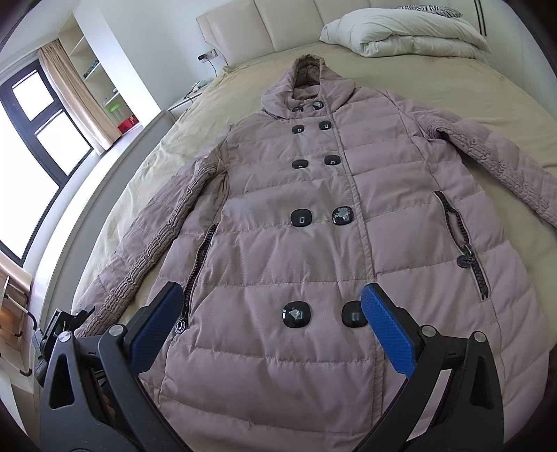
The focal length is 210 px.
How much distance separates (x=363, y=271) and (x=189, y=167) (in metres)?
0.376

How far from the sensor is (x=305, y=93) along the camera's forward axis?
1.610ft

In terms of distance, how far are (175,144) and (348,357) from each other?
0.699m

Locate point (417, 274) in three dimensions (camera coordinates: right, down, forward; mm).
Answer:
(142, 48, 172)

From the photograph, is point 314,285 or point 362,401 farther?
point 314,285

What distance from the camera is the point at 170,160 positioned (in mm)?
543

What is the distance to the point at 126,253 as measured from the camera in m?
0.346

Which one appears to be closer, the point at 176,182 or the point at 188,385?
the point at 188,385

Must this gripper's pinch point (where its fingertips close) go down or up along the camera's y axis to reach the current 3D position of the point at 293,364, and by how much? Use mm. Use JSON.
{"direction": "down", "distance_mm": 87}

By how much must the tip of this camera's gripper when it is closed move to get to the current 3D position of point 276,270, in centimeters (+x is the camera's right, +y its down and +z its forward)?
(0.5, 1.2, 10.3)

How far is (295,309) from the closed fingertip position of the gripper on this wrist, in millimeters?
84

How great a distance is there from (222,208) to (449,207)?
0.325m

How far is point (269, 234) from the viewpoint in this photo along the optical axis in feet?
0.875

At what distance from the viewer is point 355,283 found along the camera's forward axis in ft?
0.634

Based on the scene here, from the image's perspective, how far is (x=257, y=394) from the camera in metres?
0.147

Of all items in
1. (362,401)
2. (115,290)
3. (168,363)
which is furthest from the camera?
(115,290)

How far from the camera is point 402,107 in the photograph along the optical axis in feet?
1.087

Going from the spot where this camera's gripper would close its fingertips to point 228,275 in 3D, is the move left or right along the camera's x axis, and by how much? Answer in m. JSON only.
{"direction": "left", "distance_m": 0.052}

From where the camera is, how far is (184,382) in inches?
6.58

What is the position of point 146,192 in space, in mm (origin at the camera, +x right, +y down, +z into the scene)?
(-323, -87, 489)

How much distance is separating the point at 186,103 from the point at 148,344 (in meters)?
1.981

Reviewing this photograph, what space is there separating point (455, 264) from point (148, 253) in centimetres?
43.5

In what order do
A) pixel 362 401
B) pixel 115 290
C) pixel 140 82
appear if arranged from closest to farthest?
pixel 362 401
pixel 115 290
pixel 140 82

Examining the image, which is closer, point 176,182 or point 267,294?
point 267,294

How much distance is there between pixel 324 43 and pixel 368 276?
1727mm

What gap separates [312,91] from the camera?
0.488 meters

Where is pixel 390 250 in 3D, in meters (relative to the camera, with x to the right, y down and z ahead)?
(0.123, 0.026, 0.199)
